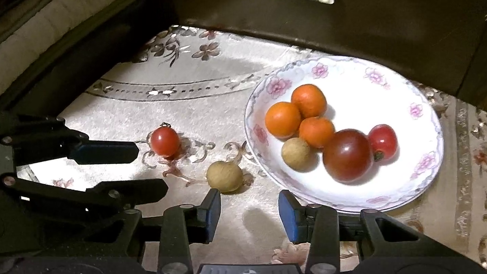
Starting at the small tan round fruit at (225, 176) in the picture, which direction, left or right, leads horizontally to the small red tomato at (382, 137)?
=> right
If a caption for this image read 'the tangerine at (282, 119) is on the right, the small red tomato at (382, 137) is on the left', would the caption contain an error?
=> yes
